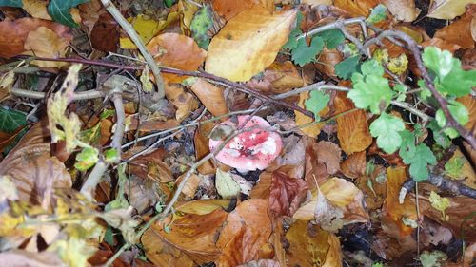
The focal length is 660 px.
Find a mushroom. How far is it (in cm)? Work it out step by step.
Position in the image: (249, 145)
Endpoints: (215, 156), (280, 137)
Size in pixels = sqrt((280 - 215)^2 + (156 - 137)^2) = 68 px
Real size: about 5.4 cm
Distance from the camera = focal length * real size / size in pixels = 660 * 5.4 / 68 = 52.4 cm
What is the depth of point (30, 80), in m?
0.565
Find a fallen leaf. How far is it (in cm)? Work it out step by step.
Position in the image: (248, 43)
Endpoints: (209, 72), (294, 10)
Size in pixels = sqrt((294 - 209)^2 + (72 - 10)^2) = 105 px
Real size: about 8.0 cm
Distance from the camera = focal length * real size / size in pixels = 660 * 8.0 / 105 = 50.3 cm
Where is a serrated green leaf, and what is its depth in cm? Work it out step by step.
Position in the image: (370, 93)
Endpoints: (353, 87), (390, 99)
Size in pixels = sqrt((390 - 353)^2 + (99 - 87)^2) = 39 px
Real size: about 2.4 cm
Distance from the camera = focal length * real size / size in pixels = 660 * 2.4 / 39 = 40.6 cm
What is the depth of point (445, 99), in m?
0.410
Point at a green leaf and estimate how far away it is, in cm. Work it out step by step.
Position in the image: (202, 26)
Endpoints: (200, 47), (204, 6)
Size in pixels = sqrt((204 - 200)^2 + (47 - 6)^2) = 41 px
Real size: about 3.2 cm
Distance from the camera = focal length * real size / size in pixels = 660 * 3.2 / 41 = 51.5 cm
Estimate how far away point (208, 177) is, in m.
0.556
